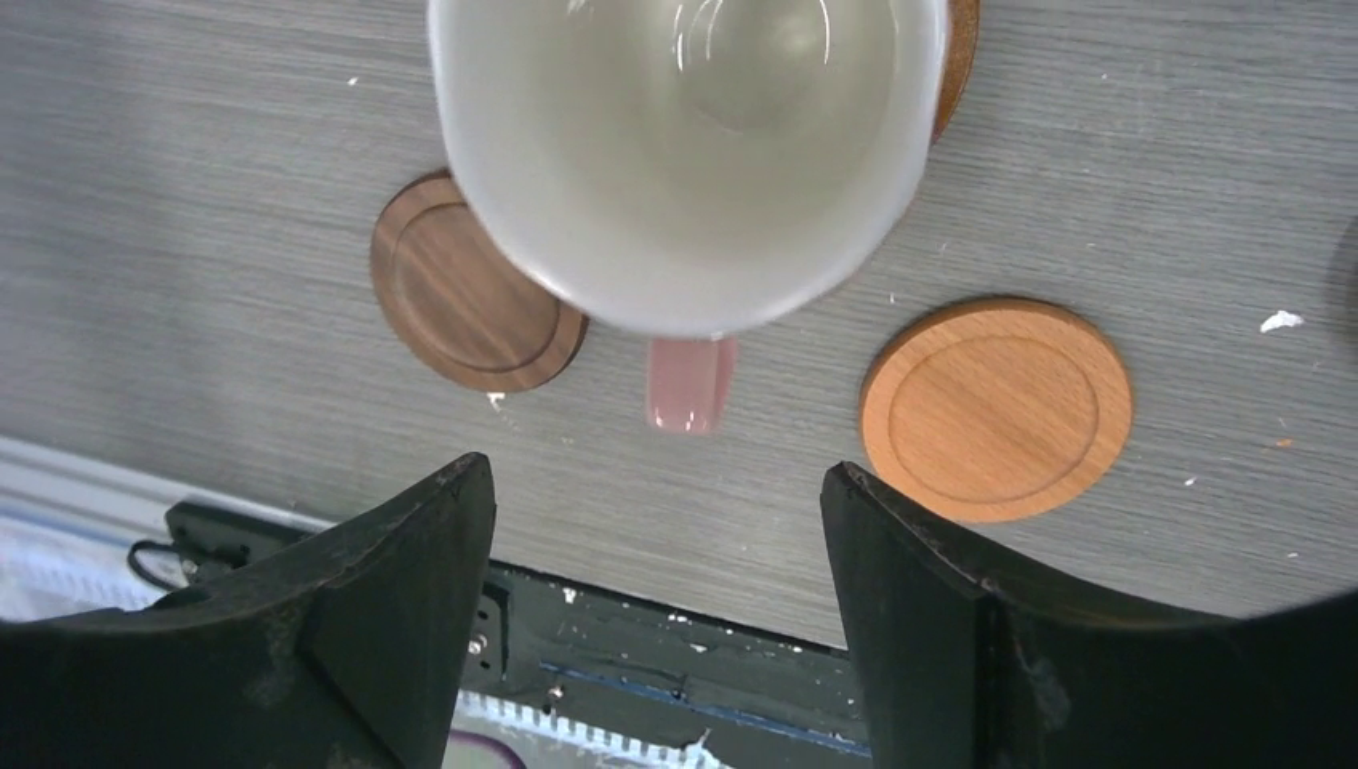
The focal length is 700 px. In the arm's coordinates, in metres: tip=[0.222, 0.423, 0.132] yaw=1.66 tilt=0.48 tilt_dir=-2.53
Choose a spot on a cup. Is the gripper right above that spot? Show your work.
Cup: at (666, 236)
Where the gripper would land: (742, 300)
Gap right in the image ≈ -0.002 m
Gap up in the image ≈ 0.047 m
Image right, in the arm's axes = (cos(yaw), sin(yaw)) = (cos(1.66), sin(1.66)) = (-0.089, 0.996)
Image up, in the arm's axes = (-sin(yaw), cos(yaw)) = (-0.996, -0.089)
Move = gap right * image right + gap up * image up = -0.002 * (-0.089, 0.996) + 0.047 * (-0.996, -0.089) = (-0.047, -0.006) m
New position = tip + move = (0.222, 0.423) + (-0.047, -0.006) = (0.175, 0.417) m
Distance to move = sqrt((-0.047)^2 + (-0.006)^2) = 0.047 m
Lined up (within 0.02 m)? 0.047 >= 0.02, so no
